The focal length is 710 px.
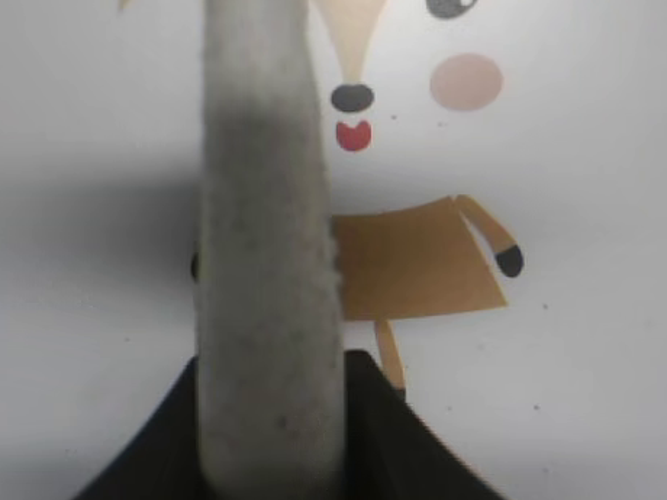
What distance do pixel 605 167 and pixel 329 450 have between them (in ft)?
0.282

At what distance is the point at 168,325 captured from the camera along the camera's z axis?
0.153 metres

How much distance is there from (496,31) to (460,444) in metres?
0.087

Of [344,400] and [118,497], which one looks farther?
[344,400]

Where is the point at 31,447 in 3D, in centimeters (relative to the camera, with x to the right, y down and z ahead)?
(-7.0, 4.6, 16.1)

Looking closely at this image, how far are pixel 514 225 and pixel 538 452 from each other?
52mm

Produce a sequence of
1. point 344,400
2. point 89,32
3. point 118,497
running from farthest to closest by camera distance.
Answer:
point 89,32
point 344,400
point 118,497

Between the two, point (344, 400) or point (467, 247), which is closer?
point (344, 400)

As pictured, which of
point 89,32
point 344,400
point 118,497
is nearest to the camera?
point 118,497

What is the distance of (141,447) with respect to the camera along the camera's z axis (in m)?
0.086

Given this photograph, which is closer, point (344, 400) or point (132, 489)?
point (132, 489)

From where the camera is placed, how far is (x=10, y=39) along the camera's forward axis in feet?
0.453

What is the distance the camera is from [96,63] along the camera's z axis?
13.9 centimetres

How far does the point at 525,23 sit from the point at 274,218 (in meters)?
0.073

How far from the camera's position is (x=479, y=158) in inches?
5.64

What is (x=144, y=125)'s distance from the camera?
0.142 m

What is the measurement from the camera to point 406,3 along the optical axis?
13.6cm

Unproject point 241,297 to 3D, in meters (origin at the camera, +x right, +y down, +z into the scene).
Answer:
(-0.012, 0.006, 0.090)

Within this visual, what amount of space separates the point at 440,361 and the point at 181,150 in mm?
70

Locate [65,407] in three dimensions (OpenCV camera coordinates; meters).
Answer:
(-0.061, 0.036, 0.158)

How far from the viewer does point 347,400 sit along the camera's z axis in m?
0.099

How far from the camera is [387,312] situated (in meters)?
0.152
